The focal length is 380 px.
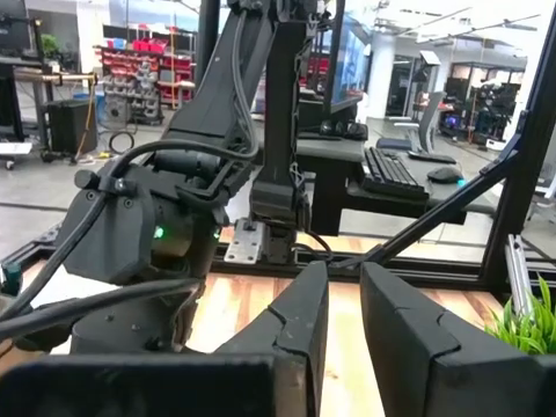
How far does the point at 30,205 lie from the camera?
2969mm

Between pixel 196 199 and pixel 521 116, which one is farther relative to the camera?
pixel 521 116

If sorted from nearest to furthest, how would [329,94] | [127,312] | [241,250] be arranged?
[127,312] → [241,250] → [329,94]

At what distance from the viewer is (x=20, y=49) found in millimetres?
3878

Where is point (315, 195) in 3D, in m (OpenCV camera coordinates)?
(0.090, -0.031, 0.875)

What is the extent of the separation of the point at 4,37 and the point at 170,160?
4593 mm

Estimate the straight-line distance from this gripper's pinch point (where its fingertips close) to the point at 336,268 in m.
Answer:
0.49

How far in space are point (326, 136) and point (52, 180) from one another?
3.31 m

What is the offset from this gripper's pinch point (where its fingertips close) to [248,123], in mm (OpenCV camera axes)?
(-43, -88, 198)

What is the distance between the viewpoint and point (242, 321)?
496 mm

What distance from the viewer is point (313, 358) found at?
0.208ft

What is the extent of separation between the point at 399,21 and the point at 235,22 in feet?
14.74

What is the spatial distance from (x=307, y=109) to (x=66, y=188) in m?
3.02

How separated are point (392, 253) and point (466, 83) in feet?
14.72

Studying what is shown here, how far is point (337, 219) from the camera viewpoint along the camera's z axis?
2.919 feet

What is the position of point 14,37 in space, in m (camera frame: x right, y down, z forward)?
(-2.527, -1.647, 3.836)

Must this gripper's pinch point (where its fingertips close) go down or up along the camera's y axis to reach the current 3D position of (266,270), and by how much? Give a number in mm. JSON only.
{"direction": "down", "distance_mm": 79}

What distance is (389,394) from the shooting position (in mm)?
78

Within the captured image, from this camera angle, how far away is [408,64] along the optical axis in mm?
4143

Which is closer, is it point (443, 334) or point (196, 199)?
point (443, 334)

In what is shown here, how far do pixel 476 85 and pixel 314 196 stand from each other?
427.8 cm

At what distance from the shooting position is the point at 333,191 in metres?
0.87

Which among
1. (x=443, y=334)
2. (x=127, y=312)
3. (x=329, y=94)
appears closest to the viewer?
(x=443, y=334)

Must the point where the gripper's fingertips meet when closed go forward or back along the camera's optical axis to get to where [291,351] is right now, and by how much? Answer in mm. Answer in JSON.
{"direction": "back", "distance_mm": 50}

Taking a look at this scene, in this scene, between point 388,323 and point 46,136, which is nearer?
point 388,323

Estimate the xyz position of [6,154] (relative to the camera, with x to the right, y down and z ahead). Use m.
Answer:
(-2.527, -0.503, 3.716)

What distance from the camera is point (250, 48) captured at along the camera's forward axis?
0.34m
